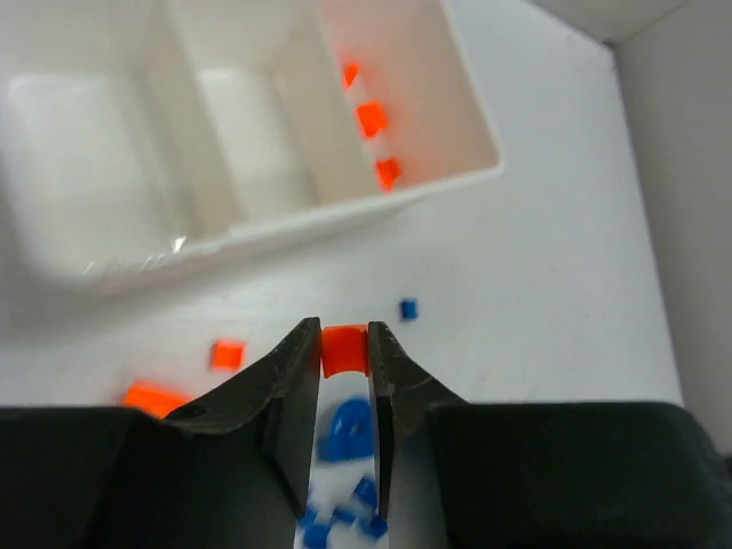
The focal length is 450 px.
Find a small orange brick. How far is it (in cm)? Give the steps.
Location: (227, 353)
Edges: (211, 353), (244, 356)
Span in pixels = √((244 - 211)² + (356 - 353)²) = 33 px
Actual span ≈ 1.9 cm
Distance from the camera = focal length · actual span / span in pixels = 450 · 1.9 / 33 = 25.9 cm
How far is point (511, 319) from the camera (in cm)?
41.1
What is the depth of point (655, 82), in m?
0.63
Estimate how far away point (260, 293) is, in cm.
28.7
